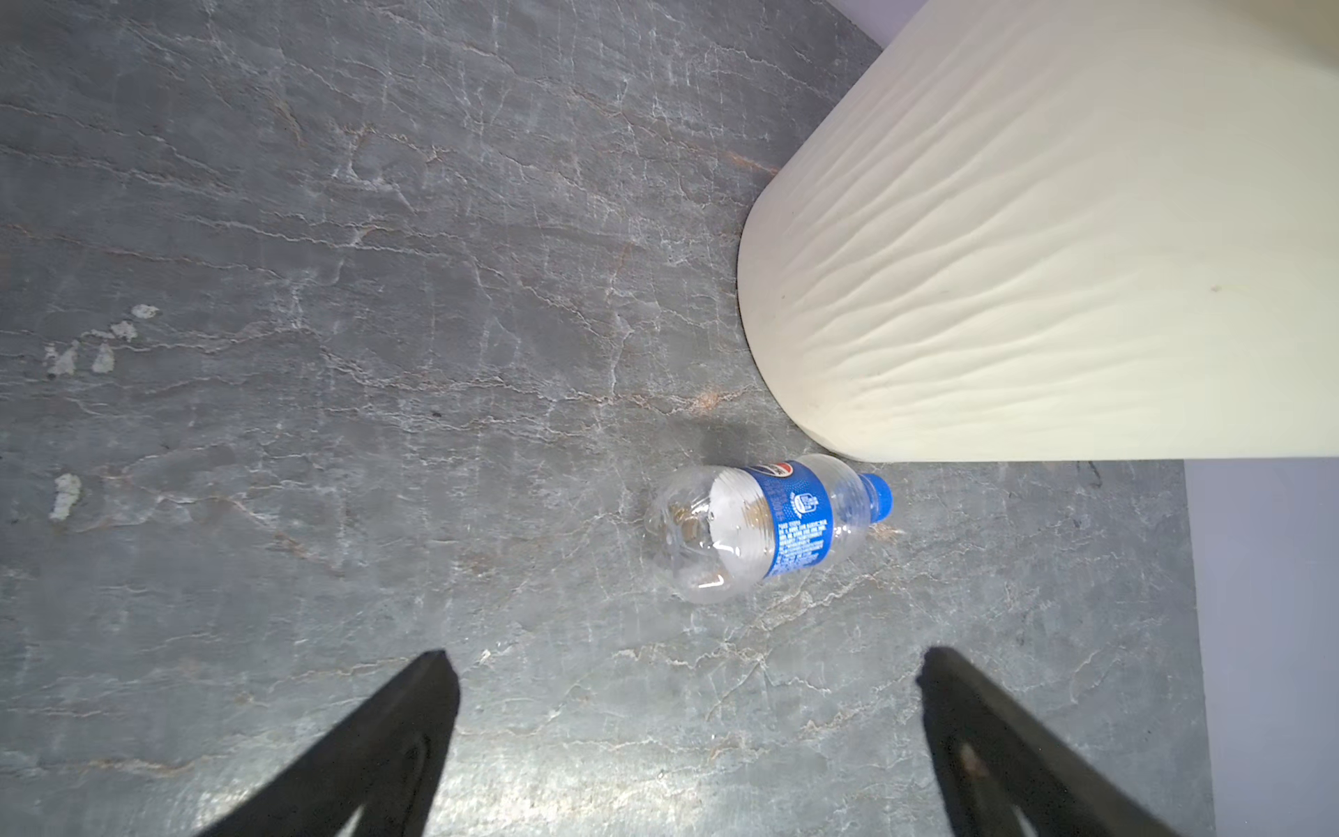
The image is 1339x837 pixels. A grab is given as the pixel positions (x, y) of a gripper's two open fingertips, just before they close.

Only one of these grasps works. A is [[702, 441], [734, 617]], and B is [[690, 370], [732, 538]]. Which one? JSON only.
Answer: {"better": "A", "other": "finger_hits_object"}

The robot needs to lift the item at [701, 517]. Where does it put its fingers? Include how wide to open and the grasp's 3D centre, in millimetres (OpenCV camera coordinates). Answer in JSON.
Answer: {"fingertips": [[727, 442], [762, 598]], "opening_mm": 79, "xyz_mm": [36, 54, 254]}

